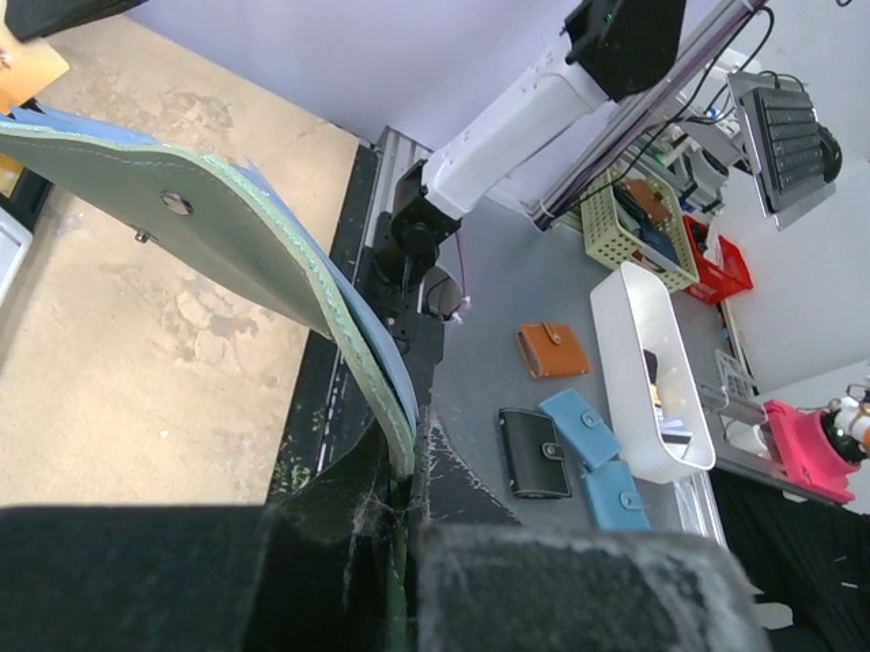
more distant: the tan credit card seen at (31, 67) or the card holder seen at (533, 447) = card holder
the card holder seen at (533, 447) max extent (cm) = 10.4
